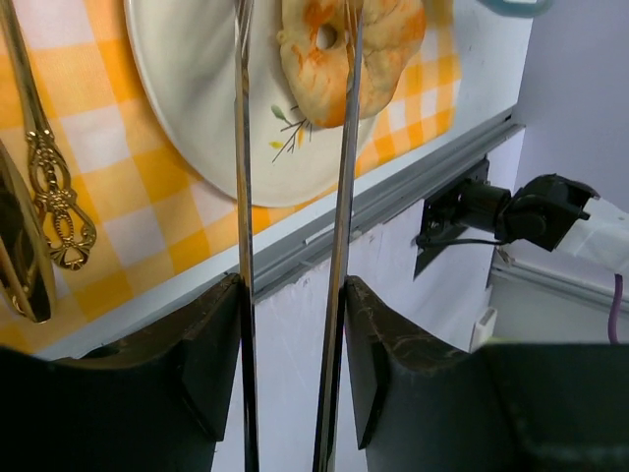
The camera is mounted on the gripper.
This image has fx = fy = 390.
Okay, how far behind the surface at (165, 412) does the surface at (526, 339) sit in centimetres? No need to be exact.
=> 83 cm
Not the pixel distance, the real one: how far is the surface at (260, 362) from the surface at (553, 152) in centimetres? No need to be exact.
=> 67 cm
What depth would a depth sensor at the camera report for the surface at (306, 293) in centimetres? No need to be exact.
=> 34 cm
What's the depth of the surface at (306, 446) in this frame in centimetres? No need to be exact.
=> 43 cm
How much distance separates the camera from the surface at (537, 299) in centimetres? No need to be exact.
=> 84 cm
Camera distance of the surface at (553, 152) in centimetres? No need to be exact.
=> 70 cm
